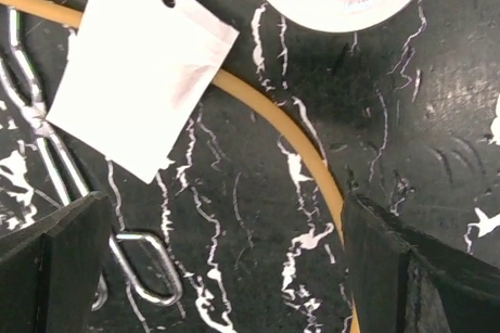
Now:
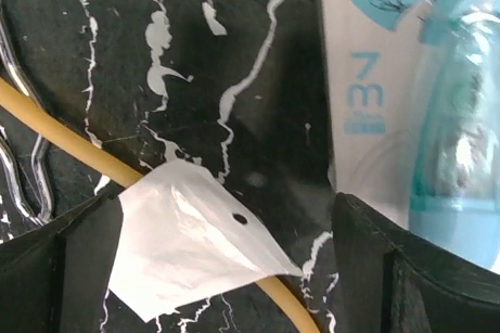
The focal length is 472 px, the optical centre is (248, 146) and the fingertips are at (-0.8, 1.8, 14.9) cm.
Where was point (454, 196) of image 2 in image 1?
out of view
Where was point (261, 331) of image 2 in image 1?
[248, 149]
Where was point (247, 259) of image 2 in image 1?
[192, 50]
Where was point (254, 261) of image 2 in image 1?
[199, 51]
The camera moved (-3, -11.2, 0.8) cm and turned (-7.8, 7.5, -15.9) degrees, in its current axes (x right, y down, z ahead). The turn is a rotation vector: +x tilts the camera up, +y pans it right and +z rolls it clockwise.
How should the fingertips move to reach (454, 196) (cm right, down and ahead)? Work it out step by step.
In image 1: out of view, so can't triangulate
Depth by eye ≈ 13.5 cm
Right of the camera = (x - centre x) · depth / focal length = (454 - 248) · 13.5 / 472 = 5.9 cm
Down from the camera = (y - centre y) · depth / focal length = (196 - 146) · 13.5 / 472 = 1.4 cm
From the fingertips = (right, down, depth) - fingertips = (5.9, 1.4, 13.5) - (-0.8, 1.8, 14.9) = (6.7, -0.4, -1.4) cm
Would closing now pinch that exact spot? no
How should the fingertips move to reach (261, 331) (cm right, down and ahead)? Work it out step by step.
In image 1: (248, 149)
Lens distortion: small
Corrected for the turn = (248, 149) rotated by (7.8, -7.5, 15.9) degrees = (194, 76)
Shift in y = 76 - 331 = -255 px
Pixels from centre = 76 - 146 = -70 px
Depth = (focal length · move down - pixels from centre · move ahead) / shift = (472 · (-11.2) - (-70) · 0.8) / (-255) = (-5286.4 - (-56)) / (-255) = -5230.4 / (-255) = 20.5 cm
Right of the camera = (x - centre x) · depth / focal length = (261 - 248) · 20.5 / 472 = 0.6 cm
Down from the camera = (y - centre y) · depth / focal length = (331 - 146) · 20.5 / 472 = 8.0 cm
From the fingertips = (right, down, depth) - fingertips = (0.6, 8.0, 20.5) - (-0.8, 1.8, 14.9) = (1.4, 6.2, 5.6) cm
Would closing now pinch that exact spot? no
